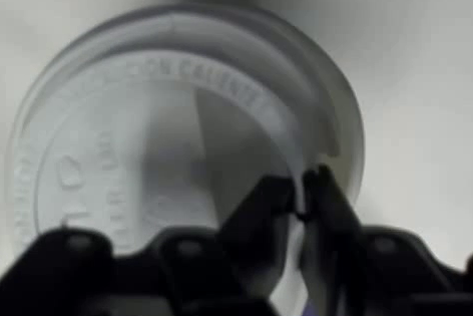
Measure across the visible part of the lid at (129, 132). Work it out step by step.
Real span ~ 9.0 cm
Edge pixels: (10, 165), (340, 75)
Span in the image = sqrt((340 - 10)**2 + (165 - 75)**2) = 342 px
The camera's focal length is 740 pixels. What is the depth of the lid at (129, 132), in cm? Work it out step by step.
Distance = focal length * real span / span in the image = 740 * 9.0 / 342 = 19.5 cm
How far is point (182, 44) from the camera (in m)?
0.180
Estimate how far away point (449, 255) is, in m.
0.303
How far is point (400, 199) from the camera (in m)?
0.300
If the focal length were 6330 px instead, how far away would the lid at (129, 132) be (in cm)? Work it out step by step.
Distance = focal length * real span / span in the image = 6330 * 9.0 / 342 = 166.6 cm
